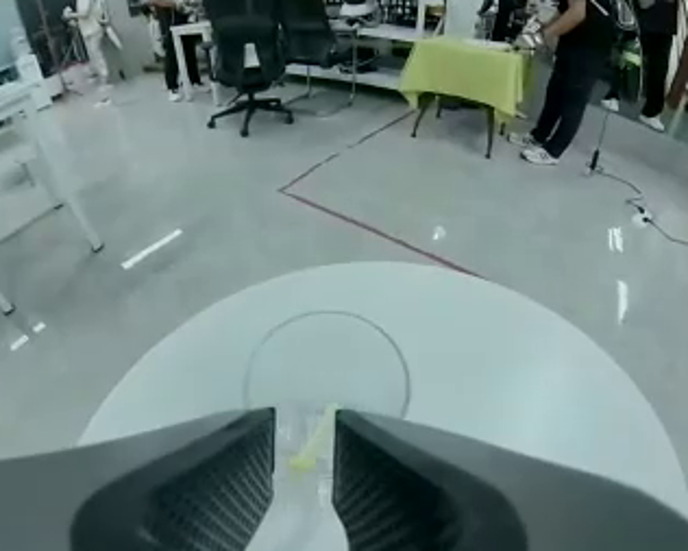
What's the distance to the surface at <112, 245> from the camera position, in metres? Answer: Around 1.499 metres.
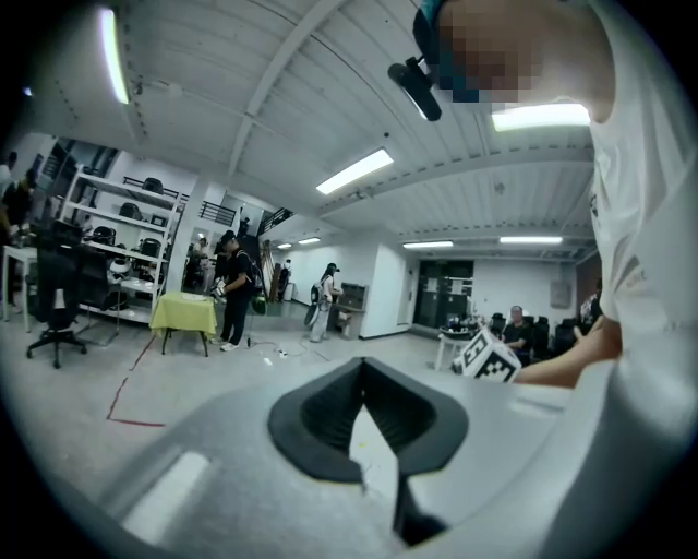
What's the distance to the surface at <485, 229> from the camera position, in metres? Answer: Around 3.223 metres.
